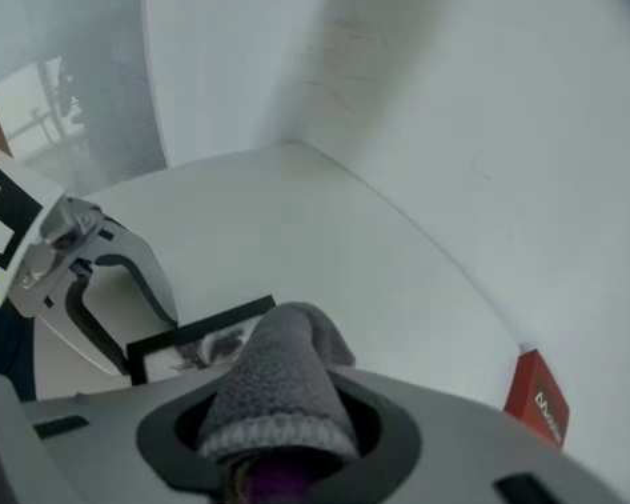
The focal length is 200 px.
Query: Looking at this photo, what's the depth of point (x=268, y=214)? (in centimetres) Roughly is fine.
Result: The distance from the camera to point (x=268, y=214) comes out to 30 cm.
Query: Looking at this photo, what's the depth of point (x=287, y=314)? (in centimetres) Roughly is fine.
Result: The distance from the camera to point (x=287, y=314) comes out to 12 cm.
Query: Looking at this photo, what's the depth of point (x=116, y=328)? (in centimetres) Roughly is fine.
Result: The distance from the camera to point (x=116, y=328) comes out to 14 cm.
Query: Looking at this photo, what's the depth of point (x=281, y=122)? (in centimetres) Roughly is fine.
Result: The distance from the camera to point (x=281, y=122) comes out to 54 cm.
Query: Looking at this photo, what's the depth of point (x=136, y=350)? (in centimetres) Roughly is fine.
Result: The distance from the camera to point (x=136, y=350) comes out to 13 cm.
